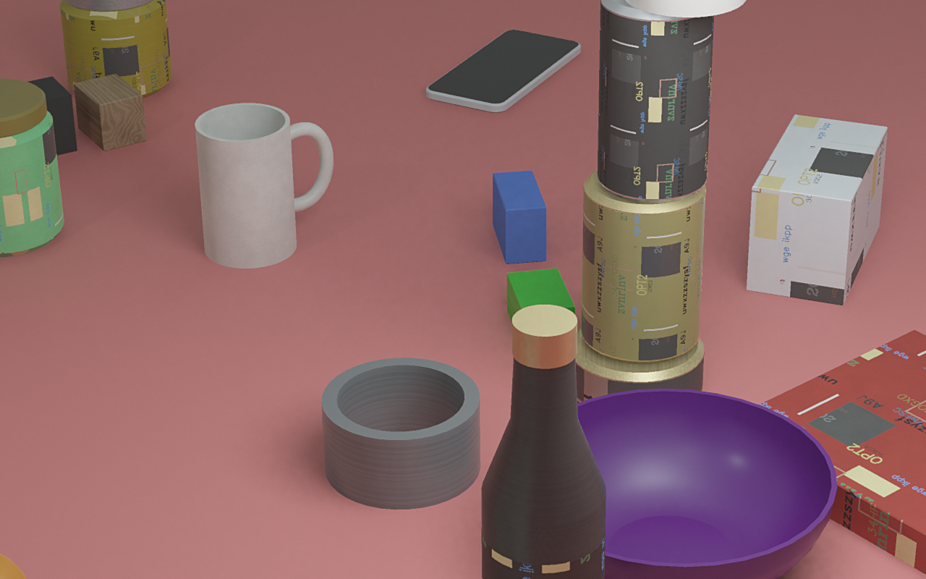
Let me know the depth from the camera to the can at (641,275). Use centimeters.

Approximately 134 centimetres.

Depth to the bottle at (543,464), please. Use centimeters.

I'd say 103 centimetres.

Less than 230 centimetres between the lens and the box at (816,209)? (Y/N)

Y.

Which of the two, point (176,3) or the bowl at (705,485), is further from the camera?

The more distant is point (176,3).

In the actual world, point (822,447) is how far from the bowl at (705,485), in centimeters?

~8 centimetres

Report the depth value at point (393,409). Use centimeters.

It's about 136 centimetres away.

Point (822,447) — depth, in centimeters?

124 centimetres, roughly.

